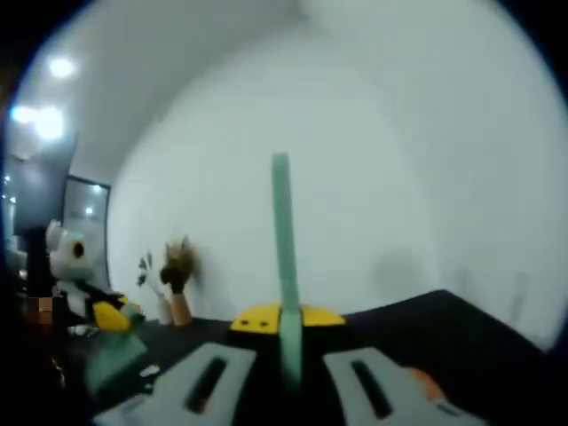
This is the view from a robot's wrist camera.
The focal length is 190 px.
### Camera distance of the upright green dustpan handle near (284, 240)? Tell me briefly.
8.6 centimetres from the camera.

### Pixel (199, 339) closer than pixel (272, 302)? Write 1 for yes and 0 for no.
1

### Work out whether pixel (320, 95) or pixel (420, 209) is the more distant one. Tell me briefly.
I'd go with pixel (320, 95).

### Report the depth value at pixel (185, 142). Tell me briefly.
Depth: 90.5 centimetres.

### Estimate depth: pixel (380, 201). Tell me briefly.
49.4 centimetres, roughly.

